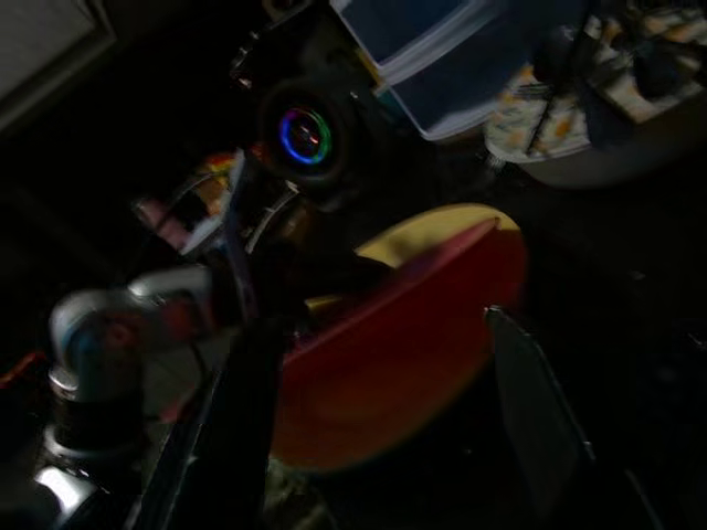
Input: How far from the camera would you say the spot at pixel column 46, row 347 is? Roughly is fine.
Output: 0.31 meters.
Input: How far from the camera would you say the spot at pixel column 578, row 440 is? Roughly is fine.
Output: 0.07 meters.
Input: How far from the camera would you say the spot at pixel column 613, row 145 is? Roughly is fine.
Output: 0.21 meters.
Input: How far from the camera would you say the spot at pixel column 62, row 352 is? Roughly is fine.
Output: 0.30 meters.
